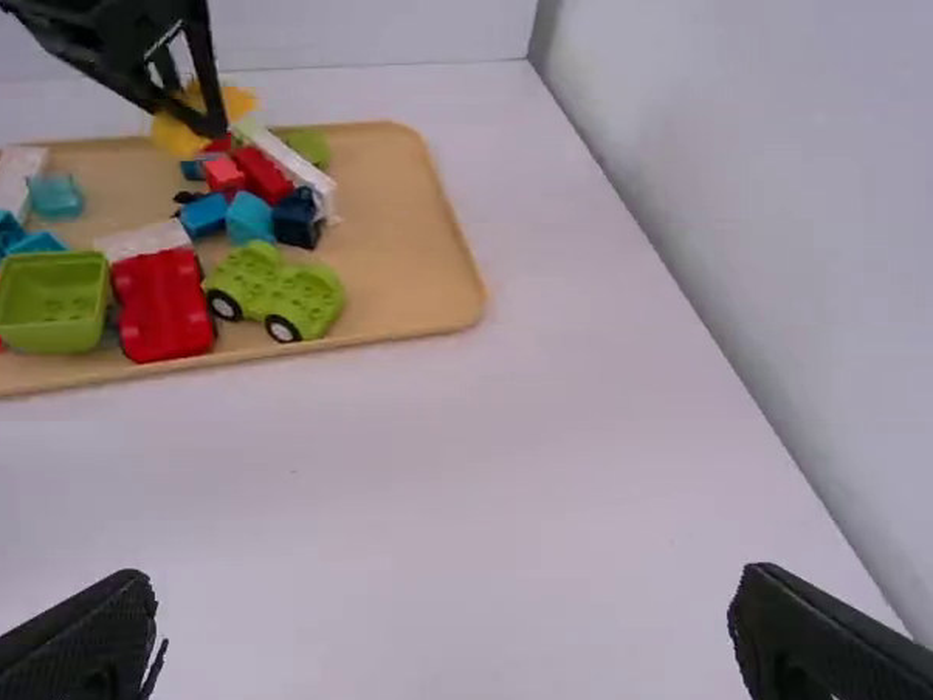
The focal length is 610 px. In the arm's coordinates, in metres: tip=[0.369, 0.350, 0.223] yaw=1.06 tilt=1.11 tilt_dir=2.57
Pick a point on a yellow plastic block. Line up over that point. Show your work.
Yellow plastic block: at (171, 135)
Going straight down, the gripper lands: below the picture
Offset right in the picture ≈ -0.161 m
Offset up in the picture ≈ 0.327 m
Picture right, in the arm's axes = (cos(yaw), sin(yaw)) = (cos(1.06), sin(1.06)) = (0.489, 0.872)
Picture up, in the arm's axes = (-sin(yaw), cos(yaw)) = (-0.872, 0.489)
Move = offset right · picture right + offset up · picture up = -0.161 · (0.489, 0.872) + 0.327 · (-0.872, 0.489) = (-0.364, 0.020) m
New position = tip + move = (0.369, 0.350) + (-0.364, 0.020) = (0.005, 0.370) m
Distance to move = √((-0.364)² + 0.020²) = 0.365 m
Lined up to begin with (within 0.02 m)? 0.365 ≥ 0.02, so no
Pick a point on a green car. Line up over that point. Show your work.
Green car: at (253, 285)
Going straight down, the gripper lands: below the picture
Offset right in the picture ≈ -0.115 m
Offset up in the picture ≈ 0.292 m
Picture right, in the arm's axes = (cos(yaw), sin(yaw)) = (cos(1.06), sin(1.06)) = (0.489, 0.872)
Picture up, in the arm's axes = (-sin(yaw), cos(yaw)) = (-0.872, 0.489)
Move = offset right · picture right + offset up · picture up = -0.115 · (0.489, 0.872) + 0.292 · (-0.872, 0.489) = (-0.311, 0.043) m
New position = tip + move = (0.369, 0.350) + (-0.311, 0.043) = (0.058, 0.393) m
Distance to move = √((-0.311)² + 0.043²) = 0.314 m
Lined up to begin with (within 0.02 m)? 0.314 ≥ 0.02, so no
